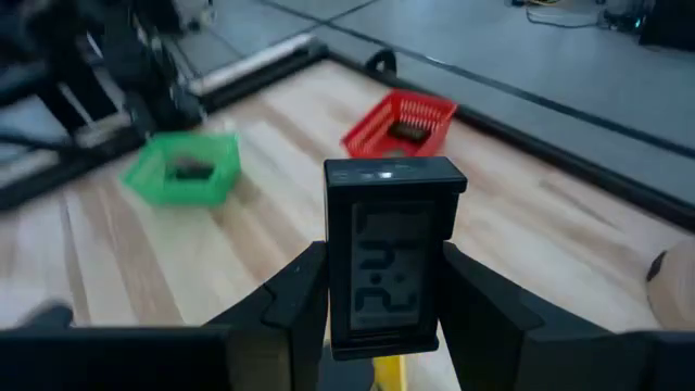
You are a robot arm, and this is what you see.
(1) Next: the surface at (434,47) or the small black digital clock at (393,252), which is closer to the camera?
Solution: the small black digital clock at (393,252)
(2) camera to the surface at (278,85) distance pls
Round it.
Solution: 0.8 m
(3) Find the depth of the surface at (236,68). Round it.
Solution: 0.8 m
(4) Tell me the distance between the camera and the surface at (642,124). Round it.
Solution: 1.8 m
(5) Which is closer to the camera if you compare the surface at (530,303) and the surface at (266,22)?
Solution: the surface at (530,303)
